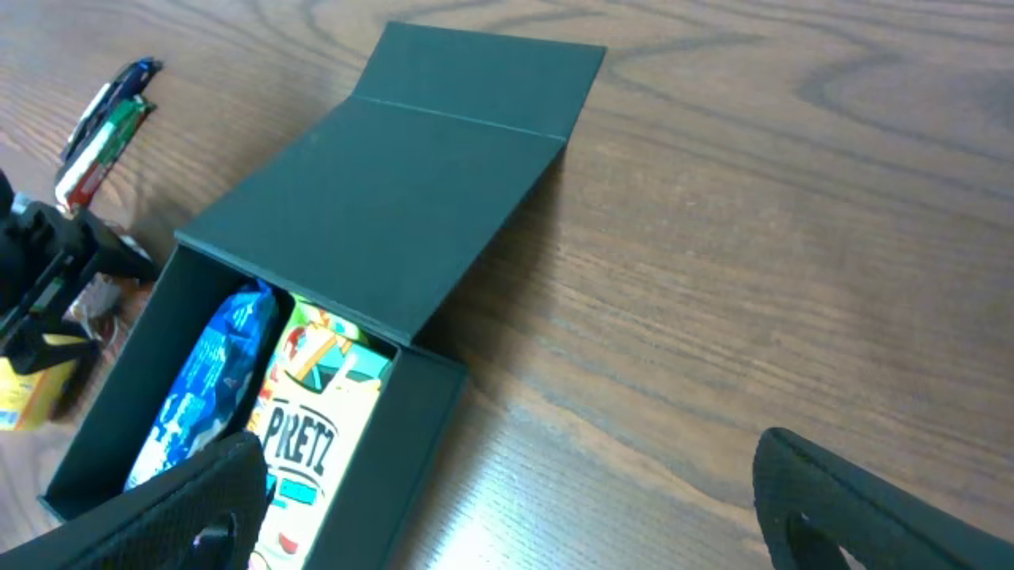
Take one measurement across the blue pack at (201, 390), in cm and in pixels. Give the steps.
Real span ≈ 4.3 cm
Edge pixels: (178, 377), (234, 409)
Apparent span = √((234 − 178)² + (409 − 377)²) = 64 px
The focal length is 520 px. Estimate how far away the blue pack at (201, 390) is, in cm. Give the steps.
Depth = focal length × real span ÷ apparent span = 520 × 4.3 ÷ 64 = 34.9 cm
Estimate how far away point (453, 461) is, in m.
0.316
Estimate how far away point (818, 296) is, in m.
0.274
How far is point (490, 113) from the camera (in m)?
0.381
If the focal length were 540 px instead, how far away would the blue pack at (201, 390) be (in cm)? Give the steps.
Depth = focal length × real span ÷ apparent span = 540 × 4.3 ÷ 64 = 36.3 cm
